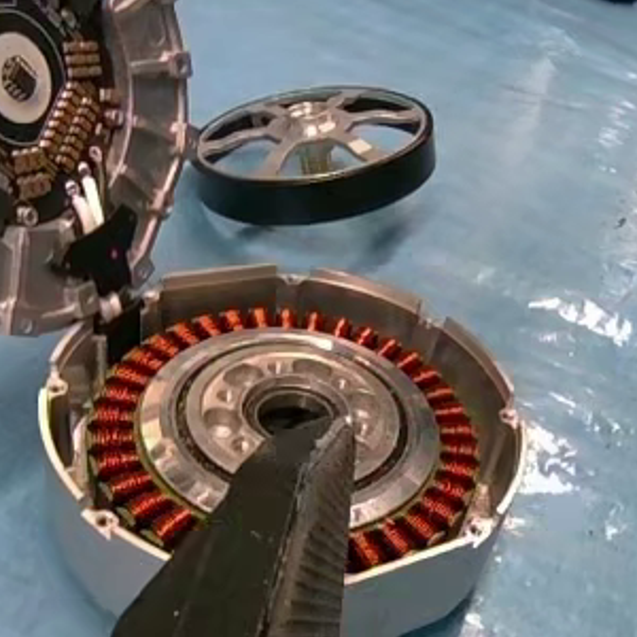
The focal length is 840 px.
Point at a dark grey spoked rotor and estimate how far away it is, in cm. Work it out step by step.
Pixel: (298, 158)
Edge pixels: (198, 167), (431, 144)
Span in the image = sqrt((431 - 198)**2 + (167 - 144)**2) = 234 px
Real span ~ 7.5 cm
Distance from the camera = focal length * real span / span in the image = 840 * 7.5 / 234 = 26.9 cm
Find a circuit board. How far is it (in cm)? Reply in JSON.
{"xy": [5, 62], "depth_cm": 14.8}
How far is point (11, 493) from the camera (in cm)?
17.2
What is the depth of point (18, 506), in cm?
17.0
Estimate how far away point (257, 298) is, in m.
0.200
